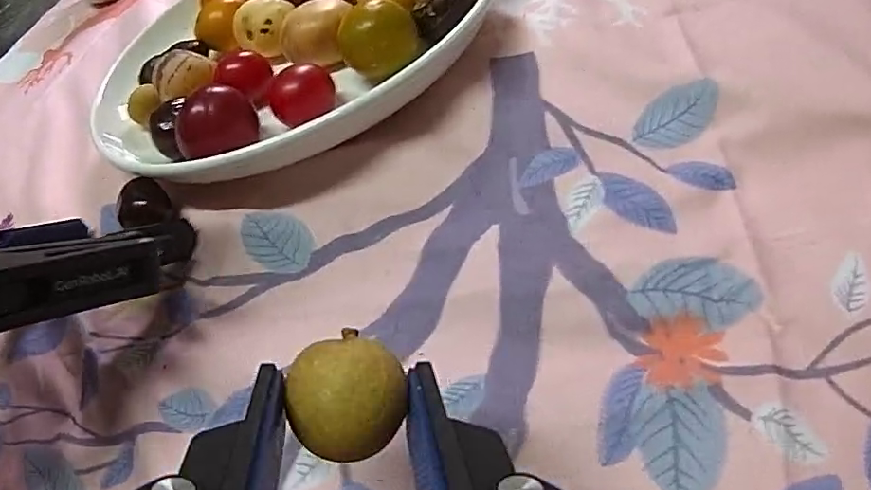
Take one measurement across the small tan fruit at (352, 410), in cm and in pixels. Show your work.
Physical size ≈ 2.5 cm
Endpoints: (322, 341), (372, 455)
Apparent size = √((372 − 322)² + (455 − 341)²) = 124 px
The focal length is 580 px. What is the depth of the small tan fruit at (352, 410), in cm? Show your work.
Depth = focal length × physical size / apparent size = 580 × 2.5 / 124 = 11.7 cm
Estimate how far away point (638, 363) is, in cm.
15.2
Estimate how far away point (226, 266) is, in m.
0.246
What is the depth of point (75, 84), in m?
0.470
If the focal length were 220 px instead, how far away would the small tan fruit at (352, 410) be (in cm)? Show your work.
Depth = focal length × physical size / apparent size = 220 × 2.5 / 124 = 4.4 cm
